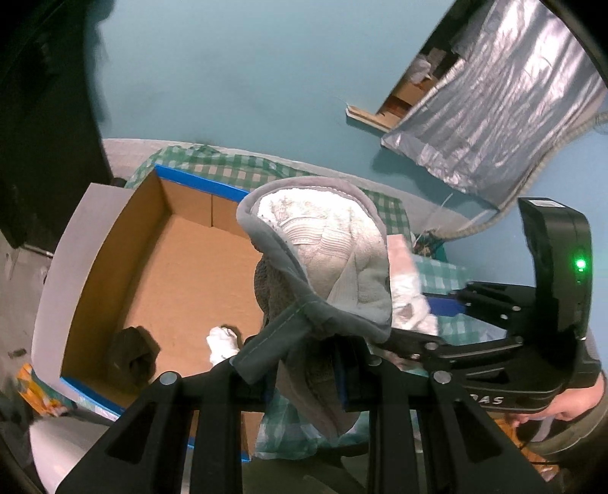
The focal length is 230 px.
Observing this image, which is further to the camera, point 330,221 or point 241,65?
point 241,65

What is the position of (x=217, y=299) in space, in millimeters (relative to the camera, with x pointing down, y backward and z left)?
(64, -325, 127)

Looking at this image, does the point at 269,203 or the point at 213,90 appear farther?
the point at 213,90

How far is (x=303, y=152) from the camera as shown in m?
0.874

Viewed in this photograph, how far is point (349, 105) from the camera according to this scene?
0.670 metres

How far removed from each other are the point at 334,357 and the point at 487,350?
9.5cm

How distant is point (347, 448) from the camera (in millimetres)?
276

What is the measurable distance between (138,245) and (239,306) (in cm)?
18.4

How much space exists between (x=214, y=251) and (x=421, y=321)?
31.2cm

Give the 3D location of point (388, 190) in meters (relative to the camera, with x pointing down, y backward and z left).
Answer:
(-0.320, -1.057, -0.423)

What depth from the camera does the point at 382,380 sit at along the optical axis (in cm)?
6.7

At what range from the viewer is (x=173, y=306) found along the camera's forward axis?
0.297 metres

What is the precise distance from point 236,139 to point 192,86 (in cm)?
28.7

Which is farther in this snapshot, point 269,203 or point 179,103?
point 179,103

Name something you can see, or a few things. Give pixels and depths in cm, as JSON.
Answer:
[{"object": "open blue cardboard box", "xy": [182, 277], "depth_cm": 32.0}, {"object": "grey fleece-lined slipper", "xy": [327, 262], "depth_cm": 11.3}]

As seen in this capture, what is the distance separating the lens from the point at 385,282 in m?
0.106

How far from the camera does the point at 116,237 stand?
0.223 meters

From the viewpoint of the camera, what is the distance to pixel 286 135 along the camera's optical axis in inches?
31.50
